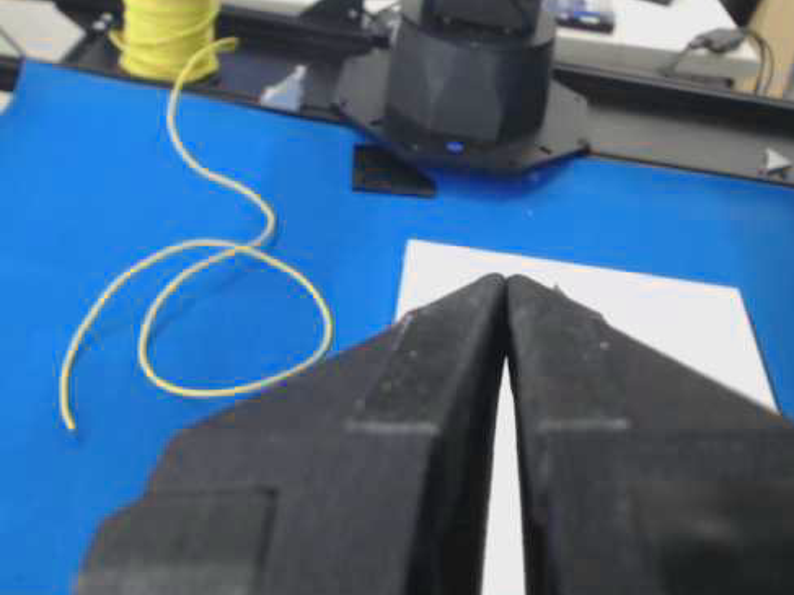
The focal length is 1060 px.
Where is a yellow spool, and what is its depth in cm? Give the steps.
Position in the image: (162, 10)
Opposite edges: (121, 16), (217, 17)
Size in the image = √((217 - 121)² + (17 - 16)²) = 96 px
True size ≈ 7.0 cm
Depth = focal length · true size / size in the image = 1060 · 7.0 / 96 = 77.3 cm
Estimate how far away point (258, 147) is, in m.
0.74
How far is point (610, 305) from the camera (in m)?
0.65
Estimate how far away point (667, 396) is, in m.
0.09
